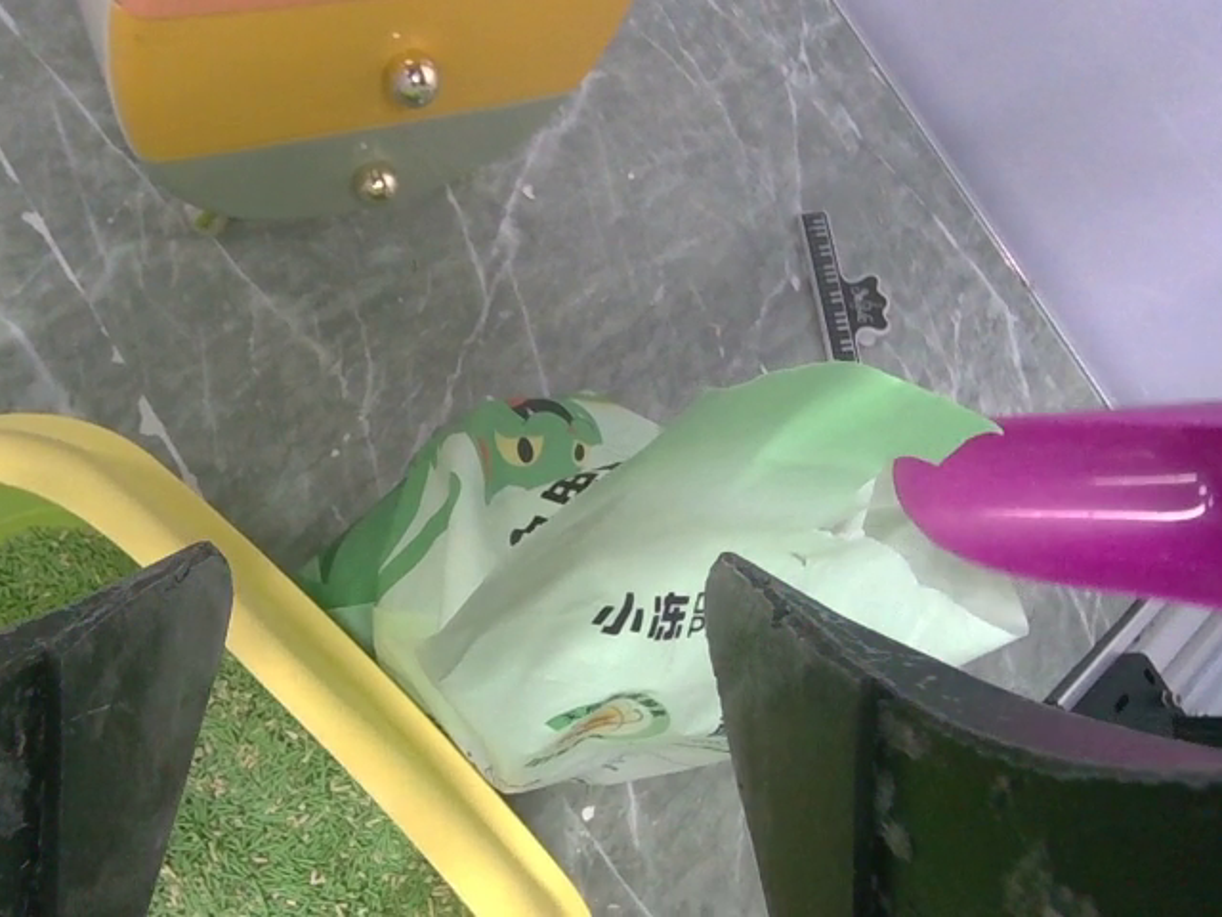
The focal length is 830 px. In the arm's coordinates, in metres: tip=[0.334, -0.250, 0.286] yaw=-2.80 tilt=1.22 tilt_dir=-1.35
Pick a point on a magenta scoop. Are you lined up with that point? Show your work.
Magenta scoop: pixel (1144, 501)
Going straight down, the gripper lands at: (336, 651)
Error right in the picture ≈ 0.204 m
Error up in the picture ≈ 0.033 m
Picture right, in the arm's axes = (cos(yaw), sin(yaw)) = (cos(-2.80), sin(-2.80)) = (-0.942, -0.335)
Picture up, in the arm's axes = (-sin(yaw), cos(yaw)) = (0.335, -0.942)
Move = error right · picture right + error up · picture up = 0.204 · (-0.942, -0.335) + 0.033 · (0.335, -0.942) = (-0.181, -0.099) m
Target = tip + move = (0.334, -0.250) + (-0.181, -0.099) = (0.153, -0.349) m
Length of the move = √((-0.181)² + (-0.099)²) = 0.206 m
Lined up (within 0.02 m)? 0.206 ≥ 0.02, so no
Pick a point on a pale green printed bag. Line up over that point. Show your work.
Pale green printed bag: pixel (514, 577)
Going straight down, the gripper lands at: (336, 651)
Error right in the picture ≈ 0.028 m
Error up in the picture ≈ 0.008 m
Picture right, in the arm's axes = (cos(yaw), sin(yaw)) = (cos(-2.80), sin(-2.80)) = (-0.942, -0.335)
Picture up, in the arm's axes = (-sin(yaw), cos(yaw)) = (0.335, -0.942)
Move = error right · picture right + error up · picture up = 0.028 · (-0.942, -0.335) + 0.008 · (0.335, -0.942) = (-0.024, -0.017) m
Target = tip + move = (0.334, -0.250) + (-0.024, -0.017) = (0.310, -0.267) m
Length of the move = √((-0.024)² + (-0.017)²) = 0.029 m
Already lined up (within 0.02 m)? 0.029 ≥ 0.02, so no
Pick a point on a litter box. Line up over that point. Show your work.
Litter box: pixel (37, 459)
Going straight down, the gripper lands at: (336, 651)
Error right in the picture ≈ -0.100 m
Error up in the picture ≈ 0.046 m
Picture right, in the arm's axes = (cos(yaw), sin(yaw)) = (cos(-2.80), sin(-2.80)) = (-0.942, -0.335)
Picture up, in the arm's axes = (-sin(yaw), cos(yaw)) = (0.335, -0.942)
Move = error right · picture right + error up · picture up = -0.100 · (-0.942, -0.335) + 0.046 · (0.335, -0.942) = (0.110, -0.010) m
Target = tip + move = (0.334, -0.250) + (0.110, -0.010) = (0.444, -0.260) m
Length of the move = √(0.110² + (-0.010)²) = 0.110 m
Already lined up (within 0.02 m)? 0.110 ≥ 0.02, so no
